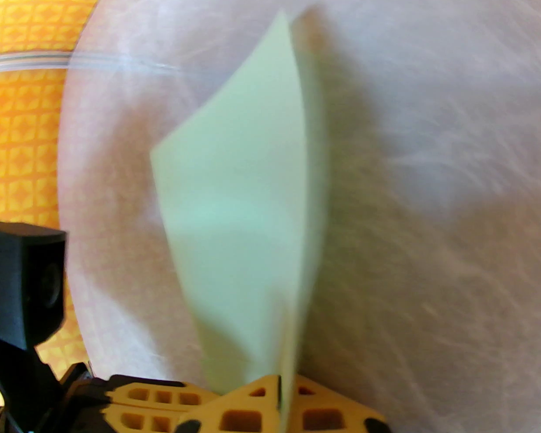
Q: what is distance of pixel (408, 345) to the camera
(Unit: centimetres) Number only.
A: 6.1
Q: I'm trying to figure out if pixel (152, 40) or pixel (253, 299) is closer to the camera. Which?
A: pixel (253, 299)
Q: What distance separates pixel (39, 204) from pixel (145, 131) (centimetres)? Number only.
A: 51.7
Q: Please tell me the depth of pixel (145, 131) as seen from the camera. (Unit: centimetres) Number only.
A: 14.5
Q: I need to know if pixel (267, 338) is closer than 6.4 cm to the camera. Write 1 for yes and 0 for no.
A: 0
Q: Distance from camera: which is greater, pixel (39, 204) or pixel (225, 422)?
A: pixel (39, 204)
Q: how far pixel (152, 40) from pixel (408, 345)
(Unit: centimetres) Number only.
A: 19.1
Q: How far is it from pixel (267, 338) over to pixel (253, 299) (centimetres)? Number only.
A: 1.4
